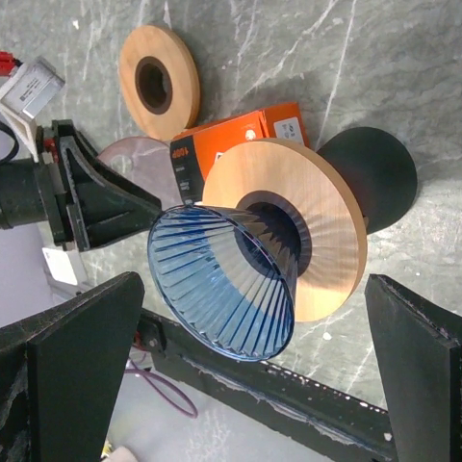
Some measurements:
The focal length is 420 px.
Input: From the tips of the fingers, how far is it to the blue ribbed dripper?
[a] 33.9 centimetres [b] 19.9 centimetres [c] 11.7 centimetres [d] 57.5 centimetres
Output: [c]
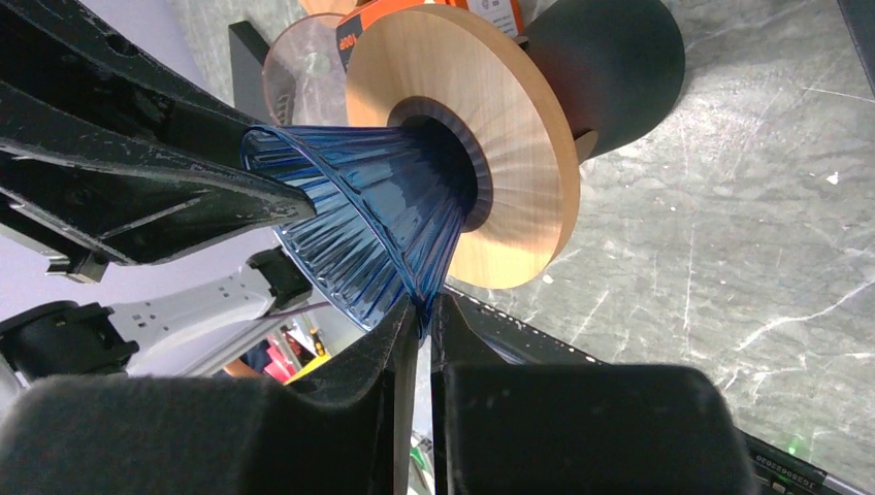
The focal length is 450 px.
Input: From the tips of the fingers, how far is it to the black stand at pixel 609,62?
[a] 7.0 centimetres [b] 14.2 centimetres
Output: [b]
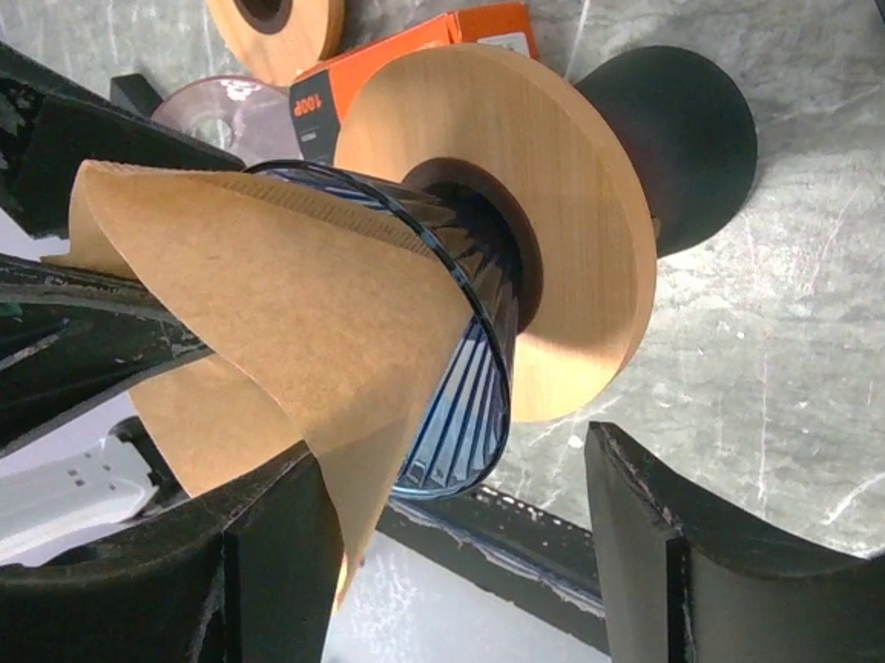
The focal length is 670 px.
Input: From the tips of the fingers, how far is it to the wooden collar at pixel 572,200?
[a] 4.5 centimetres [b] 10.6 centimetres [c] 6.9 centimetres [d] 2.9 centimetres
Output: [c]
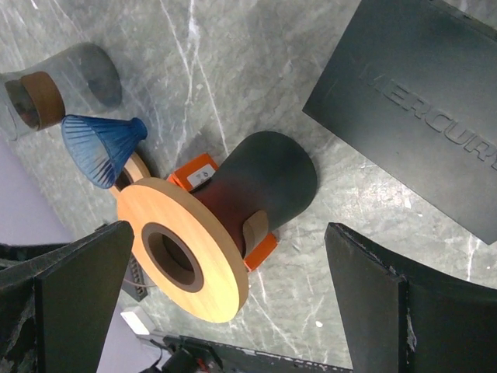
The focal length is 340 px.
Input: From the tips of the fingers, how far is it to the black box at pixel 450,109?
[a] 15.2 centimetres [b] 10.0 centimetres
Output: [a]
